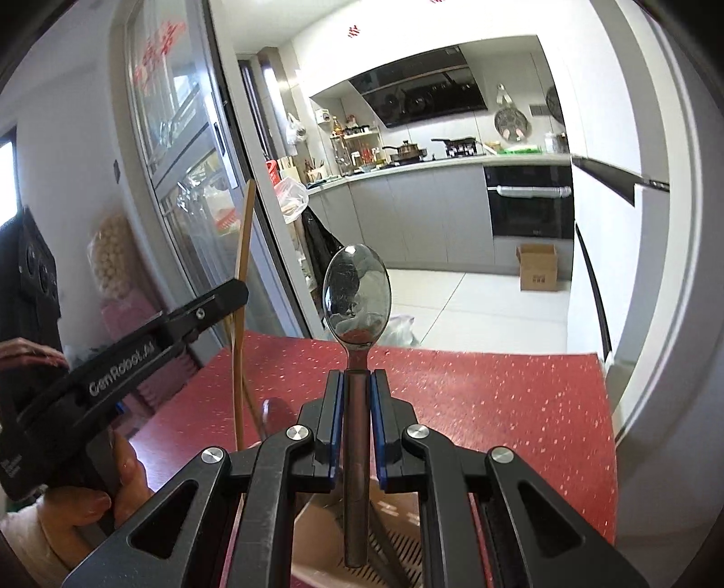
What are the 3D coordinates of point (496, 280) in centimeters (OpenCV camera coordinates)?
(92.1, -18.5, 163.7)

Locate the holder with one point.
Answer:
[394, 543]

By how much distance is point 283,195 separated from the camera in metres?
0.772

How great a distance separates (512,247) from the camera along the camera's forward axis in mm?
1528

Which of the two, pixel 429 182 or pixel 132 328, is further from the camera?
pixel 429 182

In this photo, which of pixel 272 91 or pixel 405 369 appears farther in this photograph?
pixel 272 91

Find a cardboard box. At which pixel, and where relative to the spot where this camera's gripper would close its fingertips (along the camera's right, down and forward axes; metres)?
[537, 267], offset (1.044, -0.274, 1.199)

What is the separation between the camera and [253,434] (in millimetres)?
363

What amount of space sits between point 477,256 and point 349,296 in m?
1.825

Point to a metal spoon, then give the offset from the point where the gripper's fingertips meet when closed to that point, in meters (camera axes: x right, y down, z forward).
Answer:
(356, 290), offset (0.000, -0.045, -0.004)

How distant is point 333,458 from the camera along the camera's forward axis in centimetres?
7.1

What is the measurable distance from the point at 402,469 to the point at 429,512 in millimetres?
17

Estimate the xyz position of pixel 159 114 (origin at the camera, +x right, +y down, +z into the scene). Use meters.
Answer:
(-0.601, -0.602, 0.535)

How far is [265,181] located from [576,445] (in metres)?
0.654

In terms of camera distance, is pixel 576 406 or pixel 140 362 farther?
pixel 576 406

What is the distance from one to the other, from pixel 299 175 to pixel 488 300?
1750 mm

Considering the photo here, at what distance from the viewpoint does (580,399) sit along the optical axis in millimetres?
253

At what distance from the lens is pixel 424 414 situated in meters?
0.331

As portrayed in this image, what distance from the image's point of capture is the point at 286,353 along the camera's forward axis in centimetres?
54.3

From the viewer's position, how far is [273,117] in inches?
73.96
